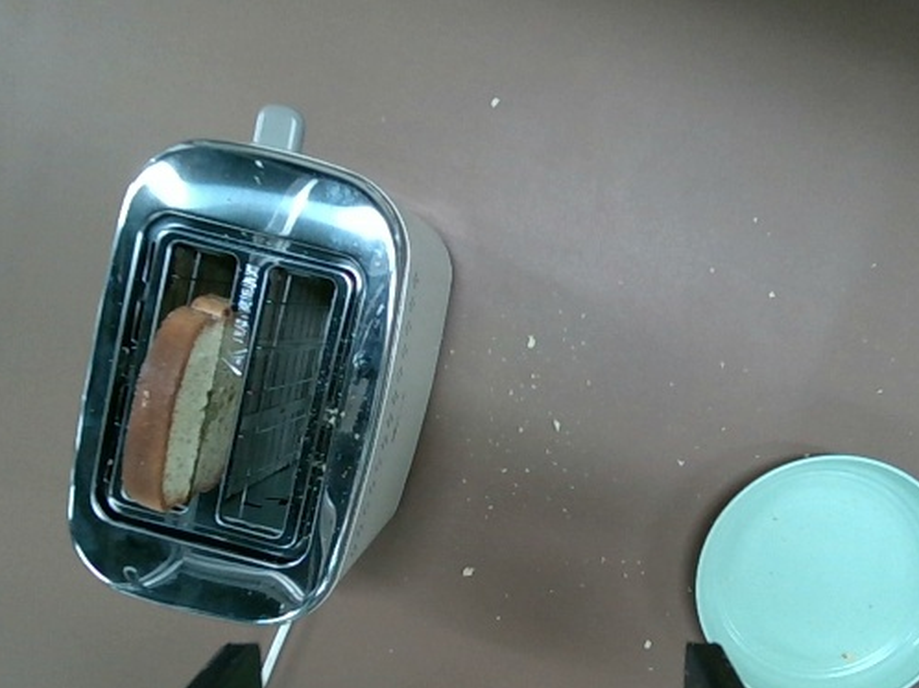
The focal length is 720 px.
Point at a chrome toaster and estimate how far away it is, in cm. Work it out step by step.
Location: (248, 390)
Edge pixels: (210, 615), (304, 156)
Size in the image = √((304 − 210)² + (615 − 156)²) = 469 px
Physical size ≈ 24.4 cm
Distance from the camera = focal length × physical size / size in the image = 720 × 24.4 / 469 = 37.5 cm
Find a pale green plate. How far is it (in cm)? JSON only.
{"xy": [833, 583], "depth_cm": 54.5}
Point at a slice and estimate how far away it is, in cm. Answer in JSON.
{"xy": [185, 401], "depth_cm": 33.1}
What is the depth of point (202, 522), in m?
0.374
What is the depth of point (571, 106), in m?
0.522
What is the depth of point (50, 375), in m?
0.555
